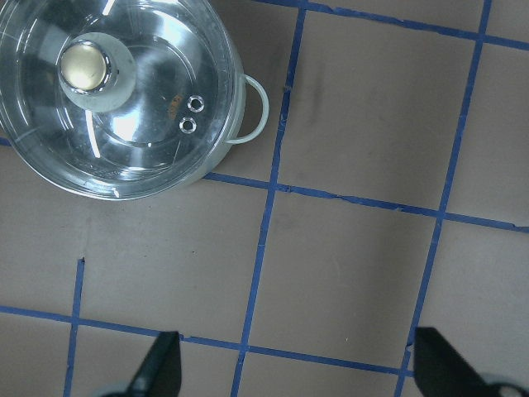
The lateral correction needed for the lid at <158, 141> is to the left.
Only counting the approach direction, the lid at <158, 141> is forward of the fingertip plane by 11.0in.
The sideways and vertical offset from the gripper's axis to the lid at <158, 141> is 5.2in to the left and 3.6in up.
